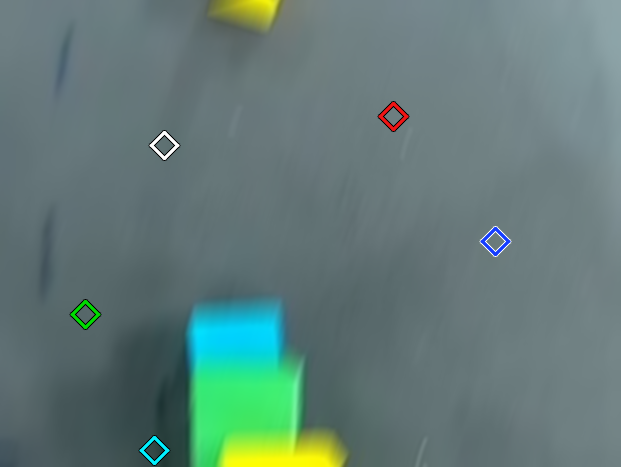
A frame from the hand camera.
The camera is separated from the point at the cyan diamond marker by 16.6 cm.
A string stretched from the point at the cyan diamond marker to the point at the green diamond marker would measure 6.2 cm.
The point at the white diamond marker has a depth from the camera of 18.5 cm.
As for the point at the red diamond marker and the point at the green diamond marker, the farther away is the point at the red diamond marker.
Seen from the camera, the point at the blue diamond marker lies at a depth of 20.6 cm.
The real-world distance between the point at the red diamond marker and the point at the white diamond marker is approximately 10.0 cm.
